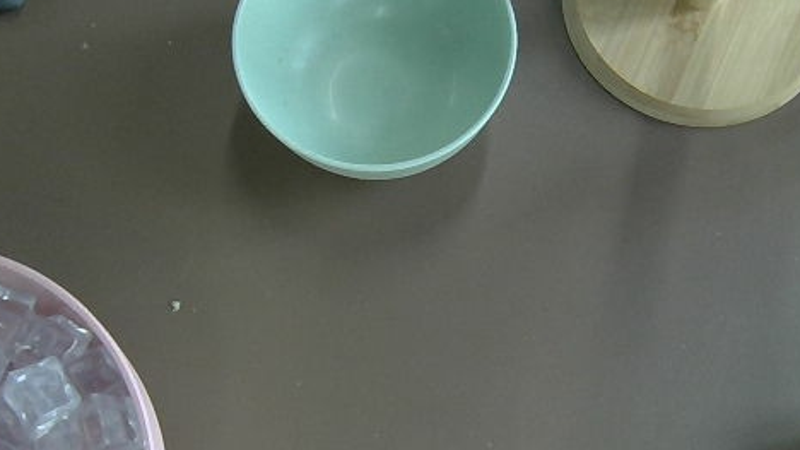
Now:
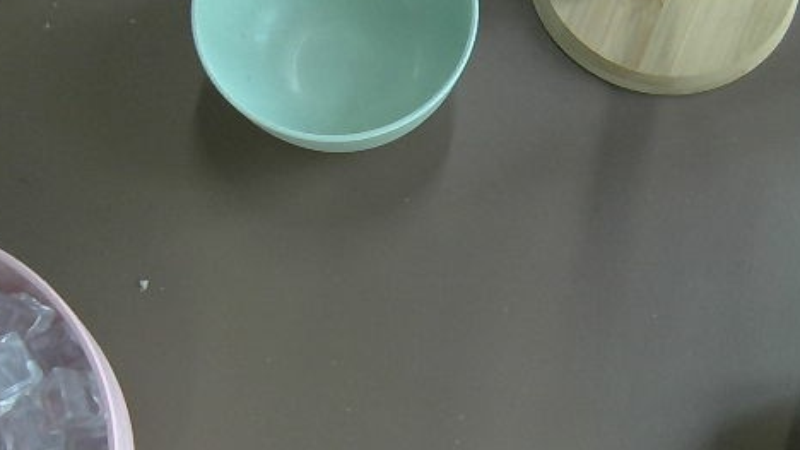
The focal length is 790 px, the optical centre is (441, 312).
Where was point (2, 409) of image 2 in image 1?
[39, 433]
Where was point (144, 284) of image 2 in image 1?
[176, 306]
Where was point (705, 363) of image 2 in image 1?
[733, 397]
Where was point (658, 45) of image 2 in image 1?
[693, 77]
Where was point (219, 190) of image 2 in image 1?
[253, 213]
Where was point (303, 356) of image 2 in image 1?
[333, 381]
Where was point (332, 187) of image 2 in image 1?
[365, 212]
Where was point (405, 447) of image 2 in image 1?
out of view
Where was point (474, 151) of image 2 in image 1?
[506, 179]
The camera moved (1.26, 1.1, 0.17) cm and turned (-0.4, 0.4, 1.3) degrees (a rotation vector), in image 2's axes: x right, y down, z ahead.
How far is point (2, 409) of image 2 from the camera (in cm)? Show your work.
In image 1: (39, 433)
Lens distortion: small
With the camera's turn undone = (39, 433) rotated by (0.4, -0.4, -1.3) degrees = (35, 437)
Shift in x = 35 - 2 = 33 px
Pixels from centre = 35 - 441 = -406 px
Depth = (focal length * move right - pixels from centre * move ahead) / shift = (790 * 1.26 - (-406) * 0.17) / 33 = (995.4 - (-69.02)) / 33 = 1064.42 / 33 = 32.3 cm
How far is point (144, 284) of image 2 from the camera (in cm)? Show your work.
In image 1: (176, 306)
Lens distortion: small
With the camera's turn undone = (176, 306) rotated by (0.4, -0.4, -1.3) degrees = (170, 307)
Shift in x = 170 - 144 = 26 px
Pixels from centre = 170 - 441 = -271 px
Depth = (focal length * move right - pixels from centre * move ahead) / shift = (790 * 1.26 - (-271) * 0.17) / 26 = (995.4 - (-46.07)) / 26 = 1041.47 / 26 = 40.1 cm
